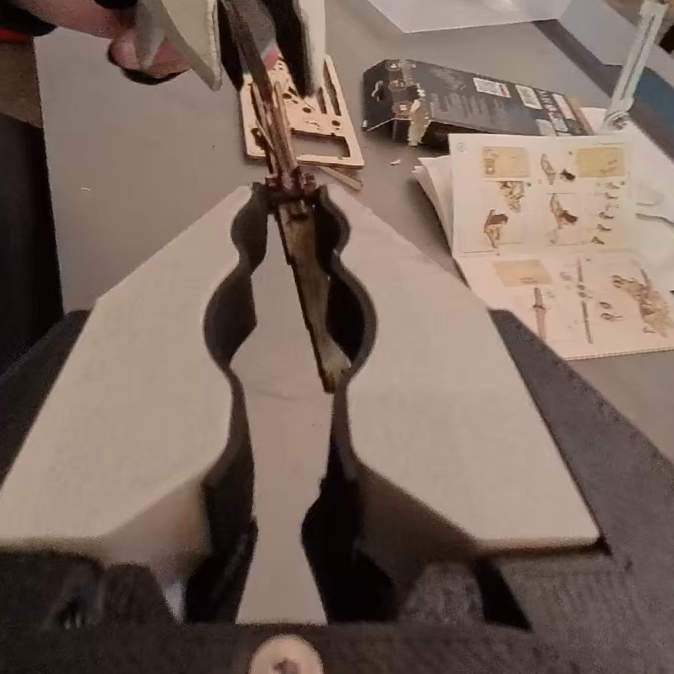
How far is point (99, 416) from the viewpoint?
0.077 meters

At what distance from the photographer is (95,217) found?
1.195 ft

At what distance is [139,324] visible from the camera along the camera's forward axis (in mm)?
89

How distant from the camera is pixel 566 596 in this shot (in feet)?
0.213

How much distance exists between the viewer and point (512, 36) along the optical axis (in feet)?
2.257

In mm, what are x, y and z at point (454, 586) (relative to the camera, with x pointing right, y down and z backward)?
(11, 23, -64)

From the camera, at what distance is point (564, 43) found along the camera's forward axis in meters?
0.718

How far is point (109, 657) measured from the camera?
0.053 meters

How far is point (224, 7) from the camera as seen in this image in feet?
0.568

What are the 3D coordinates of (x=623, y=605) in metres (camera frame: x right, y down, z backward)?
(0.026, 0.024, -0.065)

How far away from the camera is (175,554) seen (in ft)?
0.239
